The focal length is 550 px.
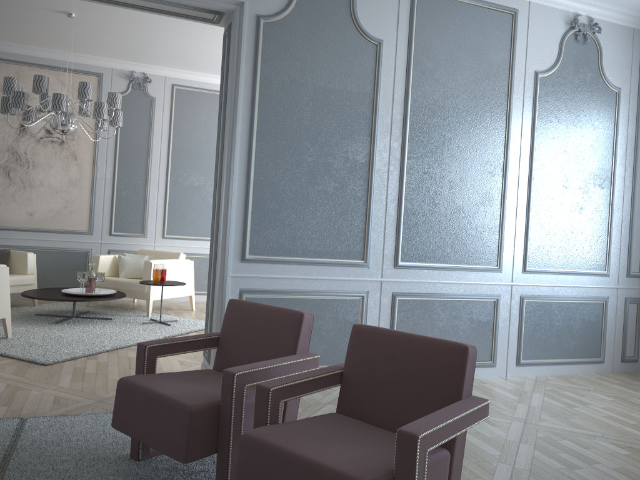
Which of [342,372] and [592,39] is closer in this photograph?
[342,372]

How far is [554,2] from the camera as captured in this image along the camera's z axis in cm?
398

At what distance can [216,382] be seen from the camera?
212 centimetres

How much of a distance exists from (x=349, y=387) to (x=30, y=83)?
5688 millimetres

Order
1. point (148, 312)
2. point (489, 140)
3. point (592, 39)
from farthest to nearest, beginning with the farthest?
point (148, 312), point (592, 39), point (489, 140)

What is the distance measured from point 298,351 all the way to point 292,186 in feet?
4.53

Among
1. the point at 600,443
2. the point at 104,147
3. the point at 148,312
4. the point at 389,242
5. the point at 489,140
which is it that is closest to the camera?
the point at 600,443

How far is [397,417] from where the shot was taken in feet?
5.85

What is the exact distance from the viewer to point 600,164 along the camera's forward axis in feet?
13.7

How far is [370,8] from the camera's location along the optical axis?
348cm

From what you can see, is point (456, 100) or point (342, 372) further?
point (456, 100)

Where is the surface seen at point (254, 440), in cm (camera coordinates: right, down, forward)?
(-18, 59, 155)

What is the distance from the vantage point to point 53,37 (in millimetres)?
5650

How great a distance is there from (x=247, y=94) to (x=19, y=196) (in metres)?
4.04

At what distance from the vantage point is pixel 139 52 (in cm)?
595

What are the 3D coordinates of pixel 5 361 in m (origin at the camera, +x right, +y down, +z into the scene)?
(-1.99, 0.83, 3.50)

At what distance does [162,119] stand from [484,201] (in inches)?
166

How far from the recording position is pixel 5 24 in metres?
5.34

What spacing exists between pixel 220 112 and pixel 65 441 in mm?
1993

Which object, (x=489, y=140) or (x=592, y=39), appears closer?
(x=489, y=140)

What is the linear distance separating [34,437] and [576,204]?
3.73 meters

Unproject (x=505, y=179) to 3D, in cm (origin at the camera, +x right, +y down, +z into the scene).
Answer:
(129, -36, 386)

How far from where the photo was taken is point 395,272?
358 cm
